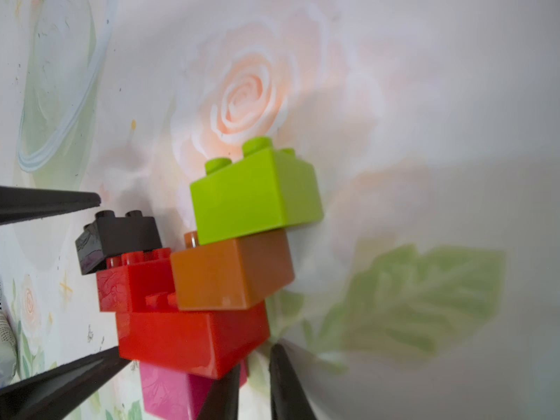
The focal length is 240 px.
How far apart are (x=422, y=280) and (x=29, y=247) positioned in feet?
1.39

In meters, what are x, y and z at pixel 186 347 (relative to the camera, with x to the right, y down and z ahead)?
(-0.035, 0.048, 0.083)

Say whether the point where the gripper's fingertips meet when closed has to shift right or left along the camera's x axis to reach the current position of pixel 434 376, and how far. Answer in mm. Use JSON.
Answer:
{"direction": "right", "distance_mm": 56}

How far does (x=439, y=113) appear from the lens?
0.242 feet

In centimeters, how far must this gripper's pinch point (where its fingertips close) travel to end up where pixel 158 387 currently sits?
5.1

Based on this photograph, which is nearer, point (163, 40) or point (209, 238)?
point (209, 238)

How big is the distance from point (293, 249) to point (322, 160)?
3.4 centimetres

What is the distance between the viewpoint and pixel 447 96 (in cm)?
7.3

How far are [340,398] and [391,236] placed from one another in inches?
2.31

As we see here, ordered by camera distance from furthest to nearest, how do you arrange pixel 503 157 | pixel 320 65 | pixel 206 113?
pixel 206 113, pixel 320 65, pixel 503 157

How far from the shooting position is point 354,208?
84 millimetres

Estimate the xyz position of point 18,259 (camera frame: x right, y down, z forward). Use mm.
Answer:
(-379, 66, 296)

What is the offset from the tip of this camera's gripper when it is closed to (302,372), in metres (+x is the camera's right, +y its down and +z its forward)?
(0.019, 0.007, 0.002)

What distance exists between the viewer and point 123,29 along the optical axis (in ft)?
0.50

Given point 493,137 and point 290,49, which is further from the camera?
point 290,49

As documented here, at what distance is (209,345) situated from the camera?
0.08m

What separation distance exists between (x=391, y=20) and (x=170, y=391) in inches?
5.99

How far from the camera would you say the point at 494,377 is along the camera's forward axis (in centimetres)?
6.9

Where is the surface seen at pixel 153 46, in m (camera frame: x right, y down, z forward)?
(-0.077, -0.091, 0.136)

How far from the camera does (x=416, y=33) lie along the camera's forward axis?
7.6 cm

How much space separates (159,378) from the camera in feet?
0.32

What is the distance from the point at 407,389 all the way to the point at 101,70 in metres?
0.25

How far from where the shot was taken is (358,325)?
84 mm

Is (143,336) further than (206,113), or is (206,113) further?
(206,113)

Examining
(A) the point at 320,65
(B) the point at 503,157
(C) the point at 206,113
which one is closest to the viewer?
(B) the point at 503,157

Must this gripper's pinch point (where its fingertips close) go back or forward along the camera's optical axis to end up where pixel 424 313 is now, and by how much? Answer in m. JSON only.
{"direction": "back", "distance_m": 0.017}

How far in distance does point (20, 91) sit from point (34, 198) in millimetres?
315
